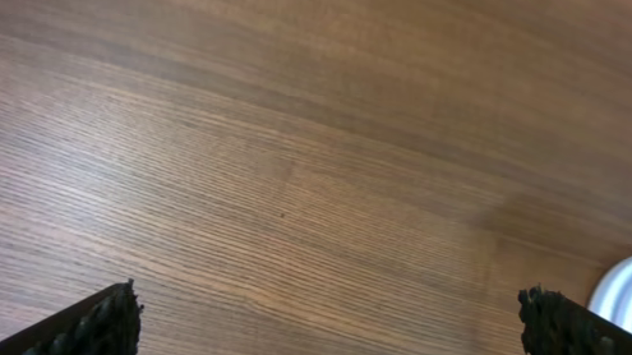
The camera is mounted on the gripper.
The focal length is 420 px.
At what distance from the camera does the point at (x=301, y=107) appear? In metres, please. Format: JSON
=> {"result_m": 0.30}
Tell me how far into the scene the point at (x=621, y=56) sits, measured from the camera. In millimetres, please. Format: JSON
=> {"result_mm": 365}
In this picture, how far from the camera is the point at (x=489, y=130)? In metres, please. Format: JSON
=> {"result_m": 0.32}
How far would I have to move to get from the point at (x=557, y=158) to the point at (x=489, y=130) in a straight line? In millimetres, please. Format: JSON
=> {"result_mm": 65}
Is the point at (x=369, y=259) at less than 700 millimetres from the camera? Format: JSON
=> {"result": true}
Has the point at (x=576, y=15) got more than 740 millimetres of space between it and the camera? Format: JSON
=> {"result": false}
